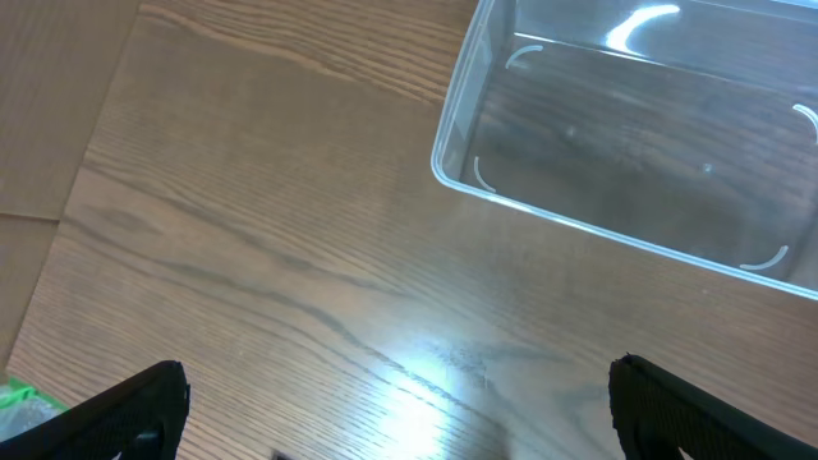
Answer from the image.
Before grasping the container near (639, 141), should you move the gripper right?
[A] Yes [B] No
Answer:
A
